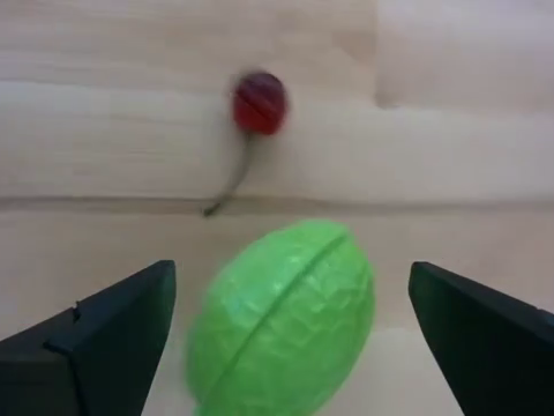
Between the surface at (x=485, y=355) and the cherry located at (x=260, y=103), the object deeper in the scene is the cherry located at (x=260, y=103).
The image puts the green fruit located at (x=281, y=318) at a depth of 10.2 centimeters.
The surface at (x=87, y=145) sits 12.7 centimeters from the camera.
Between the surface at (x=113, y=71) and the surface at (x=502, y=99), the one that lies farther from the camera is the surface at (x=502, y=99).
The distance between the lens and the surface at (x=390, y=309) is 15.1 centimeters.
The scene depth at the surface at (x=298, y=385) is 10.3 centimeters.
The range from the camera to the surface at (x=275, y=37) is 14.1 centimeters.
